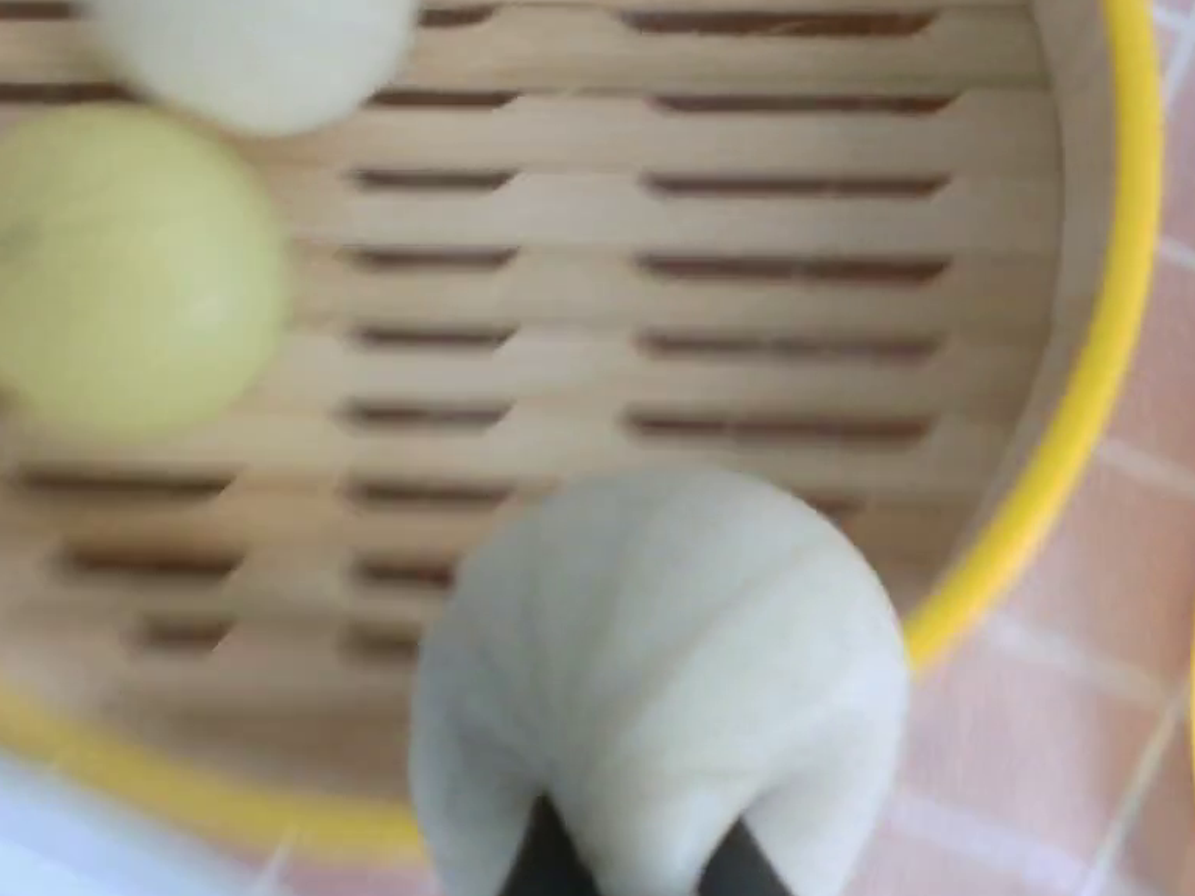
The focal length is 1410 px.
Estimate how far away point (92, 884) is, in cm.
27.4
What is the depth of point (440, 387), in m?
0.235
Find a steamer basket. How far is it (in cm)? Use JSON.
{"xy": [725, 217], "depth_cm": 22.9}
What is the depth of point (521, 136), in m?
0.236
